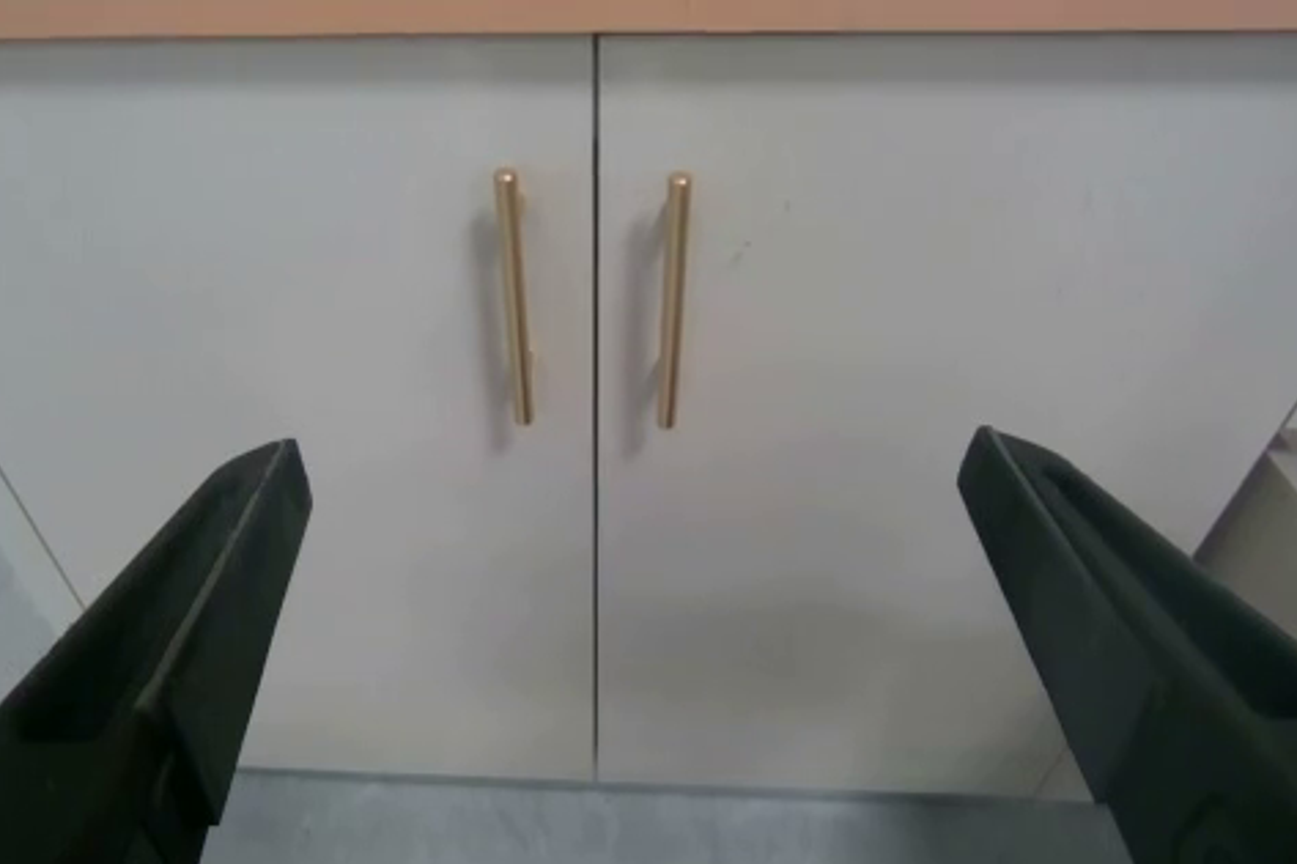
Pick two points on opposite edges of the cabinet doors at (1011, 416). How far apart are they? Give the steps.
True size ≈ 39.9 cm
Opposite edges: (601, 416), (1284, 416)
Size in the image = 1284 − 601 = 683 px
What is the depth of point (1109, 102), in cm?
39.1
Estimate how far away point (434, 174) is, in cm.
42.8
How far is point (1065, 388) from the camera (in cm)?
50.4
